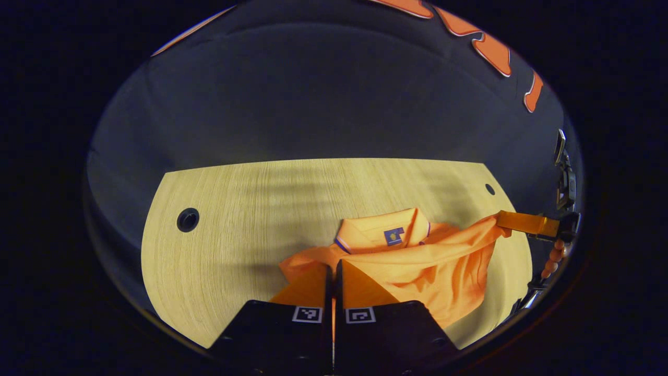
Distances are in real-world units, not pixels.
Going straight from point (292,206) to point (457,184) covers 17in.
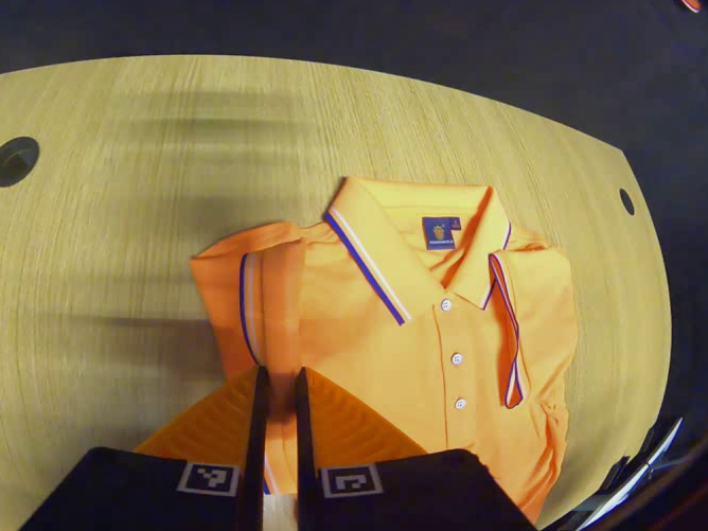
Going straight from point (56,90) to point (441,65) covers 17in.
